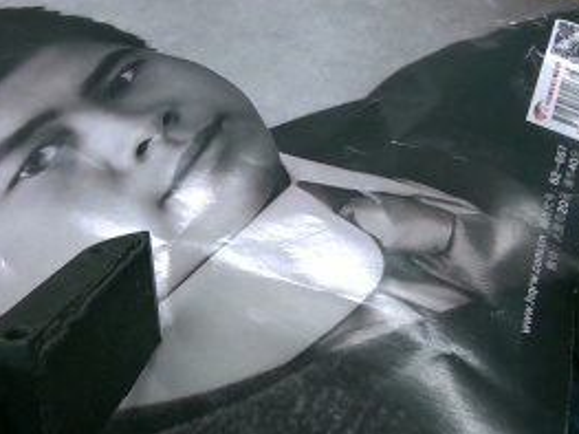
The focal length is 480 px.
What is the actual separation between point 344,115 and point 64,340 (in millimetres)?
86

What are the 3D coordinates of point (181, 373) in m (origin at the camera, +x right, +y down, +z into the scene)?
(-0.018, 0.026, 0.081)

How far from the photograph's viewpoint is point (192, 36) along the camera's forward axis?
154 mm

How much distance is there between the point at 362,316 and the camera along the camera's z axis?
77 mm

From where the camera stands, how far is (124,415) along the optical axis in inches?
3.09

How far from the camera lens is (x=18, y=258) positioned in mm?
100

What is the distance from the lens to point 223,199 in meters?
0.097

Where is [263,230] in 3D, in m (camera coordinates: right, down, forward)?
(-0.005, 0.003, 0.091)

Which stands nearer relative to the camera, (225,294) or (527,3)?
(225,294)

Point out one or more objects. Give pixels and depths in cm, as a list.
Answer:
- magazine [296, 179]: 9.8 cm

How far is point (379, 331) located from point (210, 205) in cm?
4.2

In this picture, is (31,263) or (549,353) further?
(31,263)

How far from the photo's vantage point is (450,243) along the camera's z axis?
0.282ft

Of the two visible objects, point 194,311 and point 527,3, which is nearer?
point 194,311

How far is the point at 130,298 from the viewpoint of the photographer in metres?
0.077

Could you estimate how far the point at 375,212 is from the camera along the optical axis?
0.087 meters

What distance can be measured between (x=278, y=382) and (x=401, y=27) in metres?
0.106

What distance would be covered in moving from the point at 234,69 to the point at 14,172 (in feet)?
0.211
